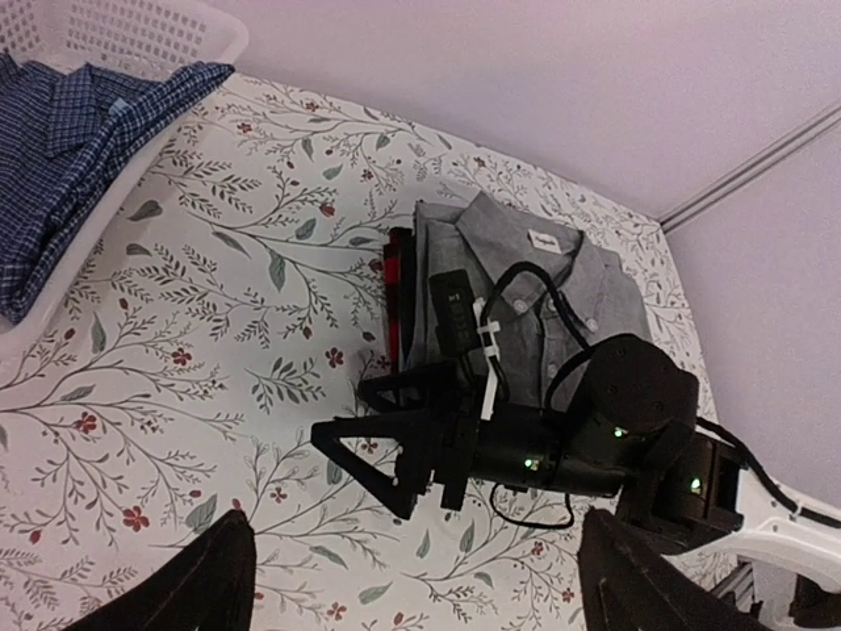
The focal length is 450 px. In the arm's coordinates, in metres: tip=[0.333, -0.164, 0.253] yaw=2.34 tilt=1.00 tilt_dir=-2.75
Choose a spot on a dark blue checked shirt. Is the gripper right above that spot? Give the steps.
Dark blue checked shirt: at (71, 130)
Spot straight below the gripper: (245, 511)
Error right in the picture ≈ -0.216 m
Error up in the picture ≈ 0.269 m
Picture right, in the arm's axes = (cos(yaw), sin(yaw)) = (cos(2.34), sin(2.34)) = (-0.696, 0.718)
Picture up, in the arm's axes = (-sin(yaw), cos(yaw)) = (-0.718, -0.696)
Move = error right * picture right + error up * picture up = -0.216 * (-0.696, 0.718) + 0.269 * (-0.718, -0.696) = (-0.043, -0.342) m
Goal = tip + move = (0.333, -0.164) + (-0.043, -0.342) = (0.290, -0.506) m
Length of the move = sqrt((-0.043)^2 + (-0.342)^2) = 0.345 m
Lined up (within 0.02 m)? 0.345 >= 0.02, so no
